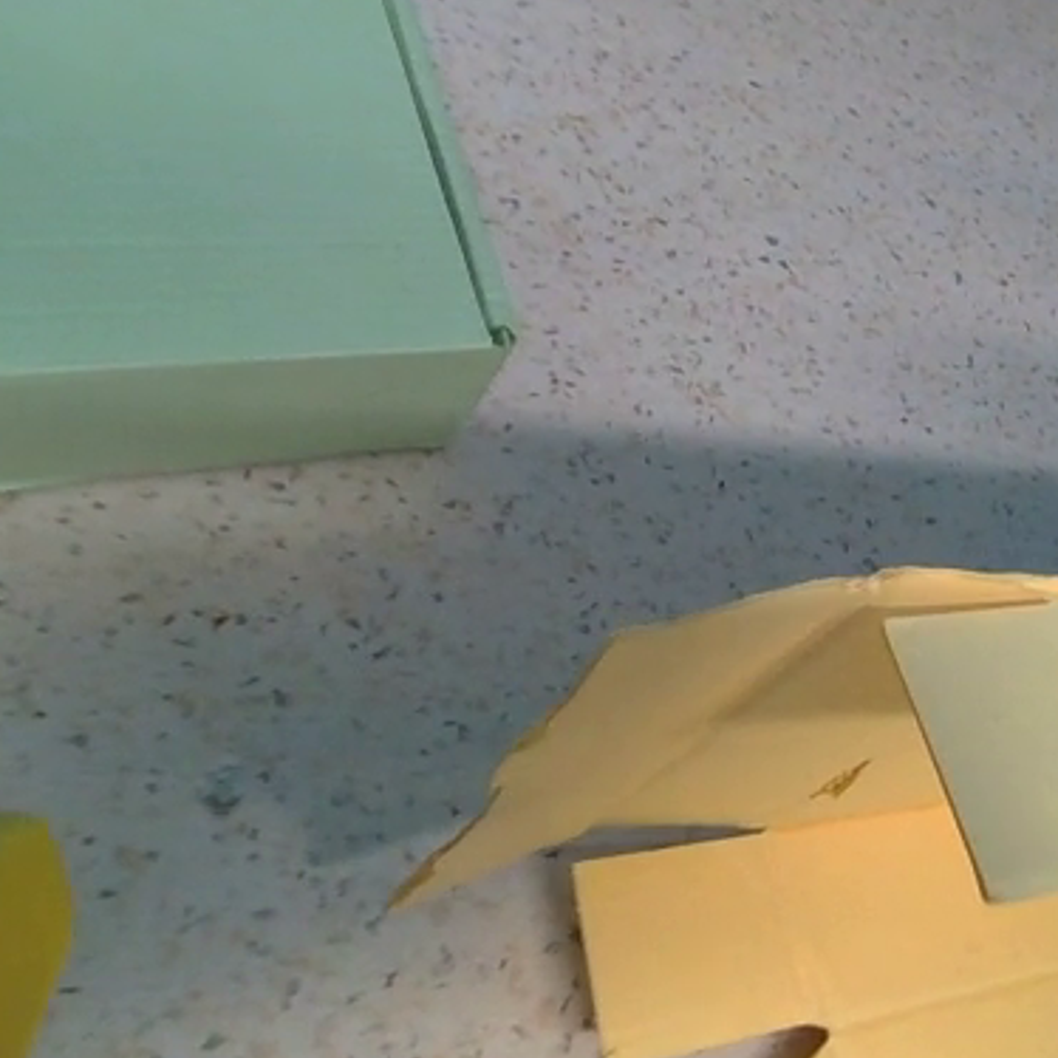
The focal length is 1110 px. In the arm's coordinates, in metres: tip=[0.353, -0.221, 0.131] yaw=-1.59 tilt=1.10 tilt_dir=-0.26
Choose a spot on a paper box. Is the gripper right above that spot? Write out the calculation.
Paper box: at (46, 210)
Where the gripper would land: (313, 1024)
Gap right in the image ≈ -0.074 m
Gap up in the image ≈ 0.119 m
Image right, in the arm's axes = (cos(yaw), sin(yaw)) = (cos(-1.59), sin(-1.59)) = (-0.019, -1.000)
Image up, in the arm's axes = (-sin(yaw), cos(yaw)) = (1.000, -0.019)
Move = gap right · image right + gap up · image up = -0.074 · (-0.019, -1.000) + 0.119 · (1.000, -0.019) = (0.120, 0.072) m
New position = tip + move = (0.353, -0.221) + (0.120, 0.072) = (0.473, -0.149) m
Length of the move = √(0.120² + 0.072²) = 0.140 m
Lined up (within 0.02 m)? 0.140 ≥ 0.02, so no
